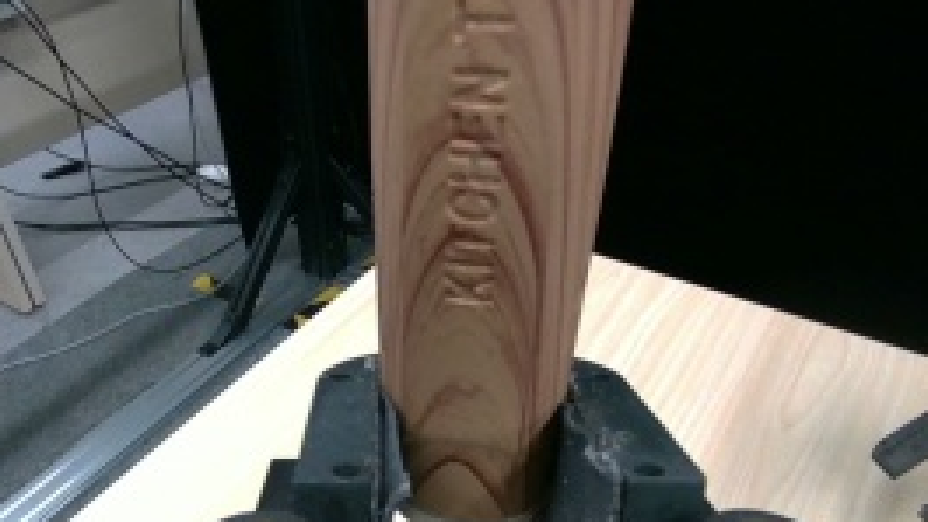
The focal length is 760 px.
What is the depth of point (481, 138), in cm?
7.6
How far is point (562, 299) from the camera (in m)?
0.087
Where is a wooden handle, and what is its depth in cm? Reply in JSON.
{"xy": [499, 15], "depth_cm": 7.1}
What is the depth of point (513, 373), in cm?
8.9
